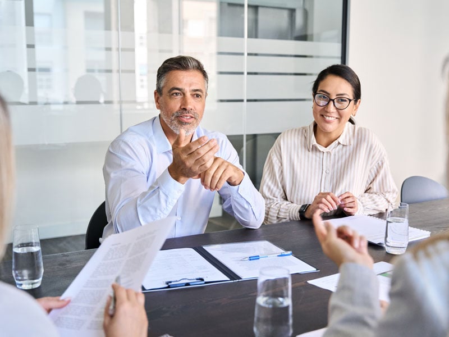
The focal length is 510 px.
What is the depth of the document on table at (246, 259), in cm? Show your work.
Opposite edges: (203, 246), (316, 270)
True span parallel to the image plane ≈ 40.0 cm
Span in the image = √((316 - 203)² + (270 - 246)²) = 116 px
Distance = focal length · true span / span in the image = 510 · 40.0 / 116 = 175.9 cm
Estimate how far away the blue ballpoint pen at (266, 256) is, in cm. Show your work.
Opposite edges: (241, 259), (292, 253)
True span parallel to the image plane ≈ 17.7 cm
Span in the image = √((292 - 241)² + (259 - 253)²) = 51 px
Distance = focal length · true span / span in the image = 510 · 17.7 / 51 = 177.0 cm
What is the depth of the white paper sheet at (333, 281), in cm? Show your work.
Opposite edges: (307, 281), (388, 295)
True span parallel to the image plane ≈ 25.5 cm
Span in the image = √((388 - 307)² + (295 - 281)²) = 82 px
Distance = focal length · true span / span in the image = 510 · 25.5 / 82 = 158.6 cm
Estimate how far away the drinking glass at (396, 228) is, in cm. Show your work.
Opposite edges: (398, 203), (395, 254)
True span parallel to the image plane ≈ 19.1 cm
Span in the image = √((398 - 395)² + (254 - 203)²) = 51 px
Distance = focal length · true span / span in the image = 510 · 19.1 / 51 = 191.0 cm
